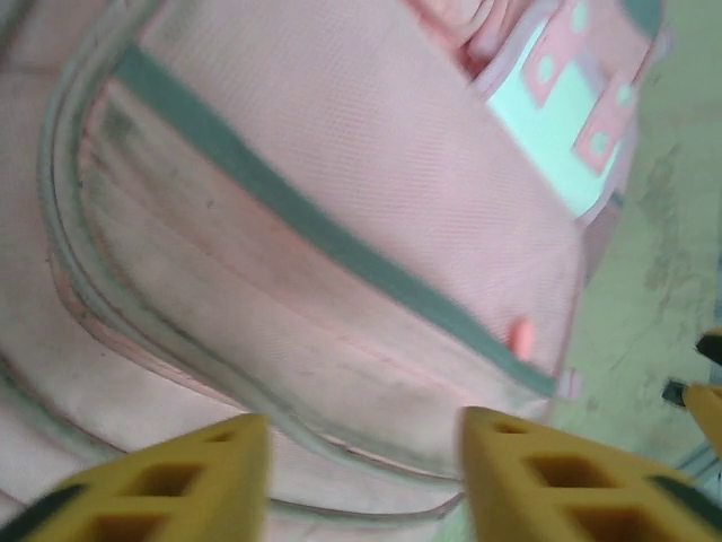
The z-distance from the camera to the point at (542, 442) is 7.4 cm.
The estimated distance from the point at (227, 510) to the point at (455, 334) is 11.4 cm.
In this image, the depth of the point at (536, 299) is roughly 20.5 cm.
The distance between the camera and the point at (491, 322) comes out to 18.4 cm.
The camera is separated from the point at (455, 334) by 16.7 cm.
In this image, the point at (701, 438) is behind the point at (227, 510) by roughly 54.2 cm.
